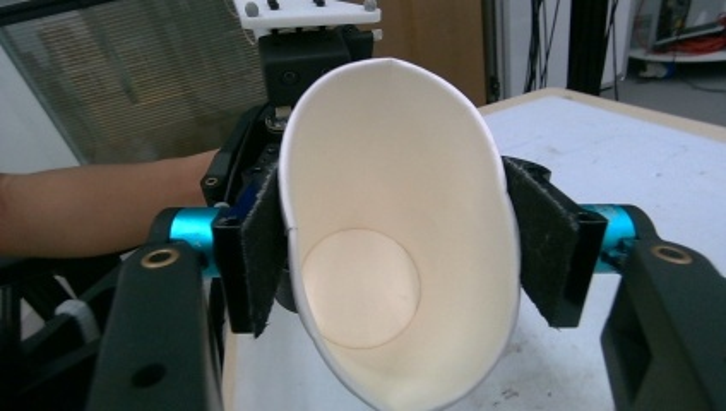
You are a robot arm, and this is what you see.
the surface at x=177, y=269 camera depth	0.069 m
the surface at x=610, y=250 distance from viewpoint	0.085 m
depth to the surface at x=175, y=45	1.496 m
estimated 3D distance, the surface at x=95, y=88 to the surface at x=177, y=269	1.835 m
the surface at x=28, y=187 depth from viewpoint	0.307 m
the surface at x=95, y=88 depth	1.493 m
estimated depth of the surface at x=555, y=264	0.085 m
